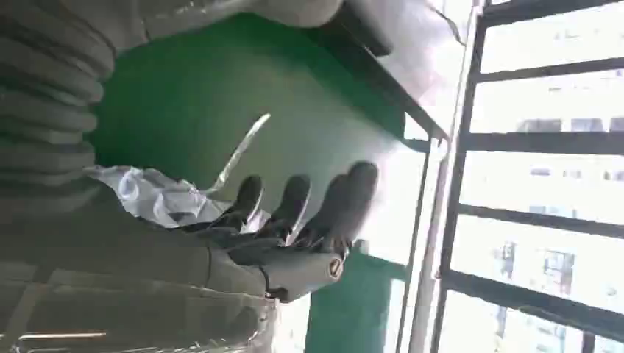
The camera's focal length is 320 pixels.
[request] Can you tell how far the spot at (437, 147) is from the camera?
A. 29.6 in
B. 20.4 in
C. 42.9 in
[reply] A.
